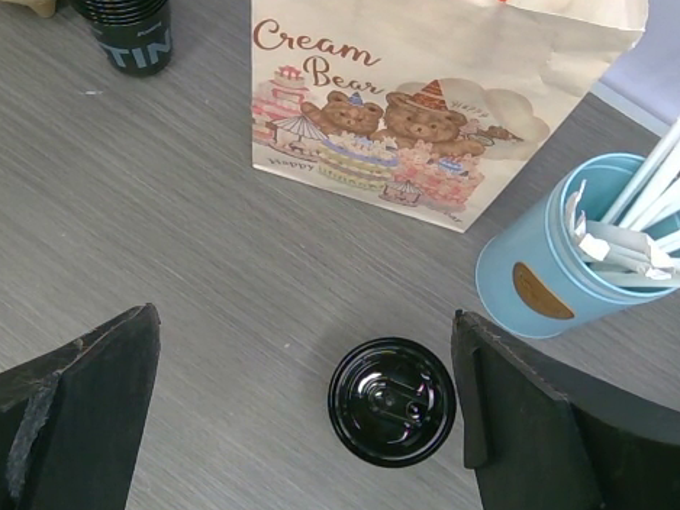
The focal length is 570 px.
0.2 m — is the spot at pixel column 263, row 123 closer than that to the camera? No.
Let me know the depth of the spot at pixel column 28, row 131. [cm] About 51.6 cm.
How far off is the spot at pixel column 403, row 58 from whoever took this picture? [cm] About 35.1 cm.
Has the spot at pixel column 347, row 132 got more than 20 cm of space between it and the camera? Yes.
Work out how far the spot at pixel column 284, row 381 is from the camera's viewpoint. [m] About 0.479 m.
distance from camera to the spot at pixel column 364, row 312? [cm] About 50.8 cm.
